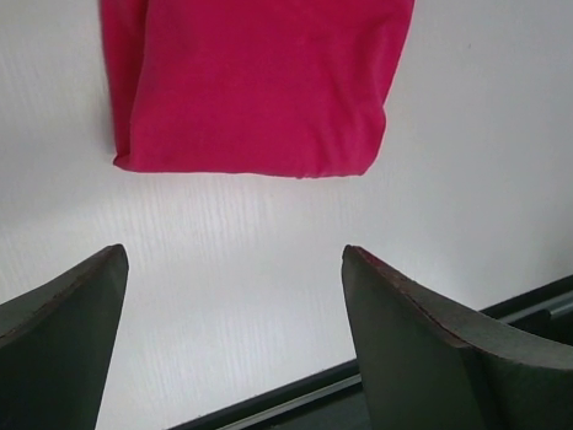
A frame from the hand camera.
Q: How far forward, along the gripper's axis, is the pink cloth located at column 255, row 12 from the tips of the jaws (millimeters)? Digits only.
A: 168
Q: Please say whether the pink cloth lies to the right of the robot's hand. (Y/N)
A: Y
